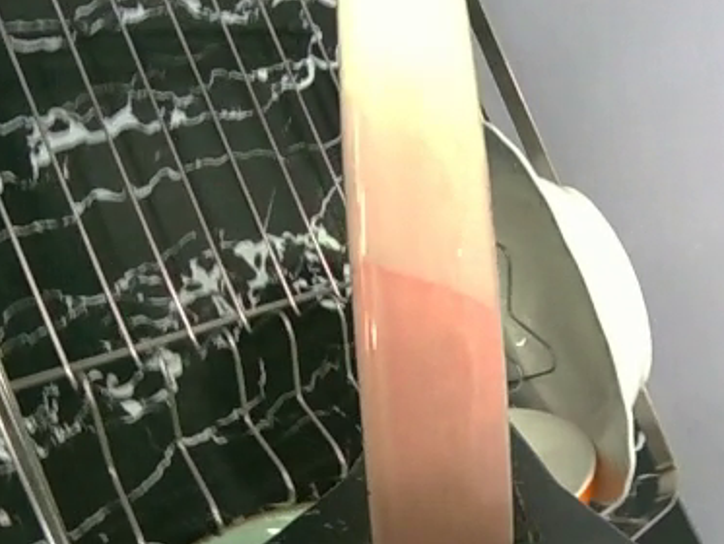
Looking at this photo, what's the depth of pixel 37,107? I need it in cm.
42.2 centimeters
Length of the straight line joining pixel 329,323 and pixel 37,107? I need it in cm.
19.1 centimeters
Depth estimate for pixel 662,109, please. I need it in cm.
48.9 centimeters
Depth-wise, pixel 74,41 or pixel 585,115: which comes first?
pixel 74,41
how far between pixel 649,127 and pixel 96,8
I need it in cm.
34.6 centimeters
